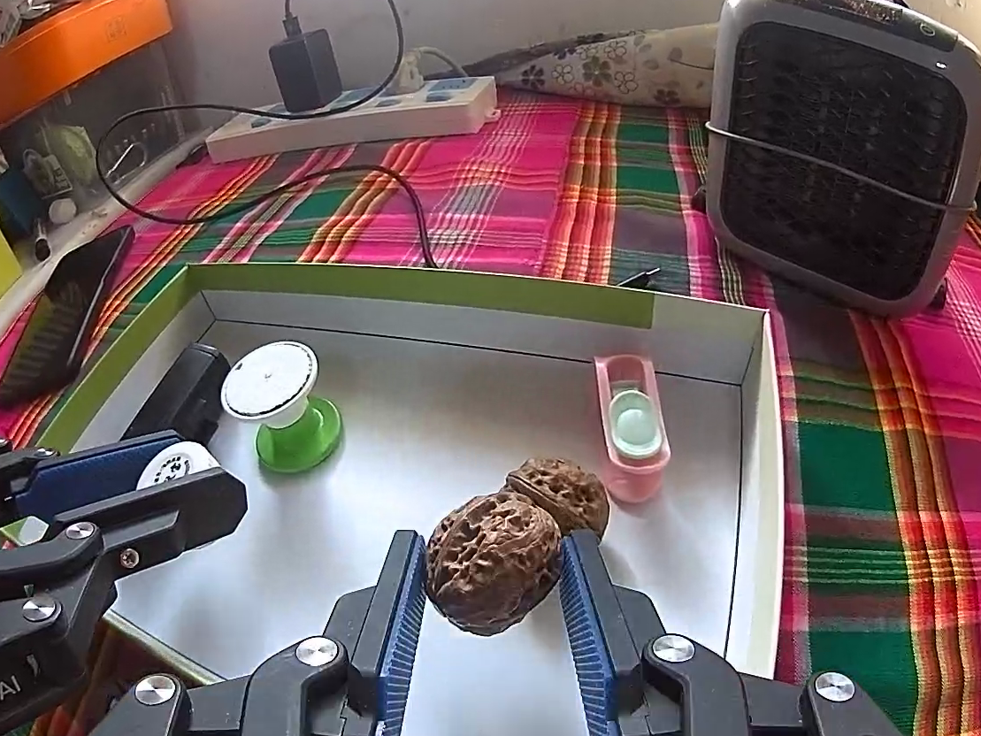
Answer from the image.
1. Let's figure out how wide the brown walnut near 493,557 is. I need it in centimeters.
3 cm.
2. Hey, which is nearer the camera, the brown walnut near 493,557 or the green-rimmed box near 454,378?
The brown walnut.
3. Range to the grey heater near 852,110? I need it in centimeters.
14 cm.
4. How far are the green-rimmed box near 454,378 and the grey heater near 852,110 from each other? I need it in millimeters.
184 mm.
